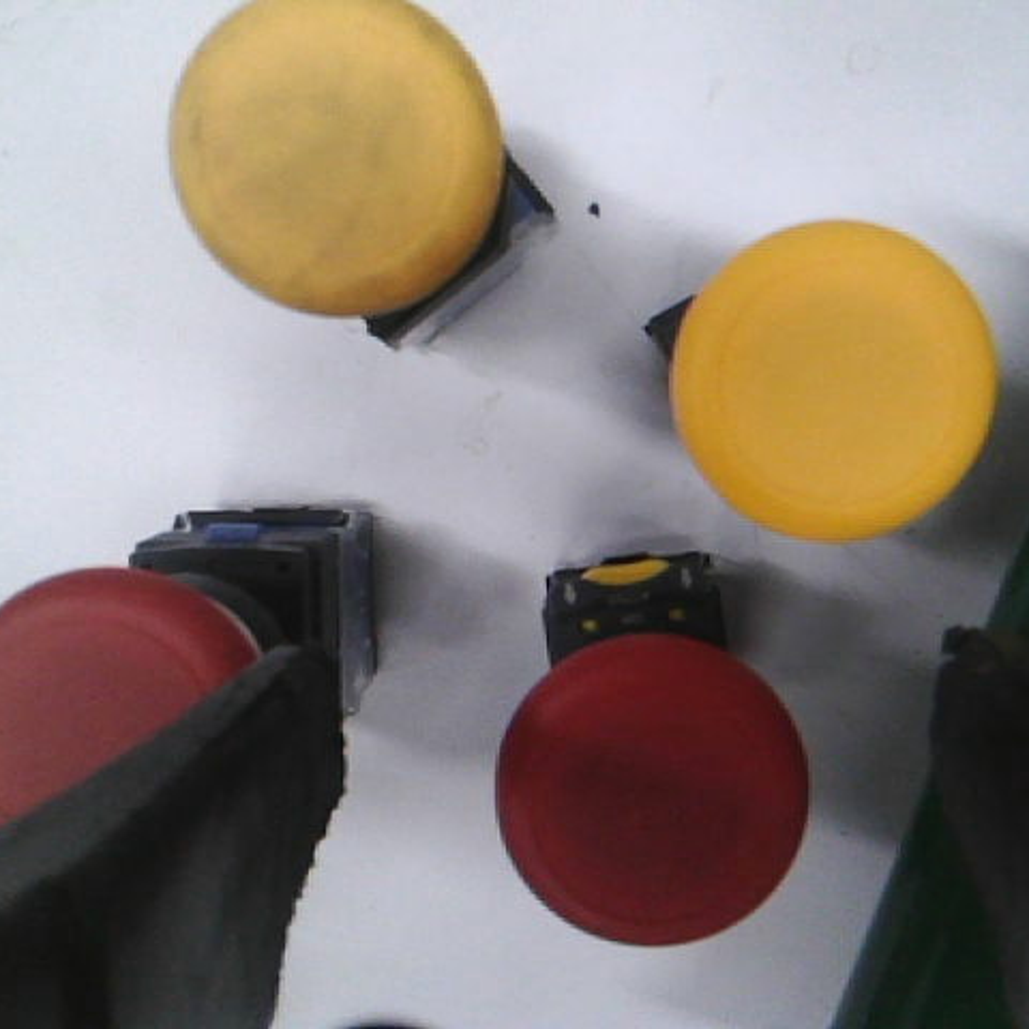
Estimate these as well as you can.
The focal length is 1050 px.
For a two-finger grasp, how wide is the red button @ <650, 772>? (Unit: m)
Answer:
Measured across, the red button @ <650, 772> comes to 0.038 m.
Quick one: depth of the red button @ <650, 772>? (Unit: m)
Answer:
The z-distance from the camera to the red button @ <650, 772> is 0.127 m.
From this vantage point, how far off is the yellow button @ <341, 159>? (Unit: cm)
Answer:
The yellow button @ <341, 159> lies at roughly 12.2 cm from the camera.
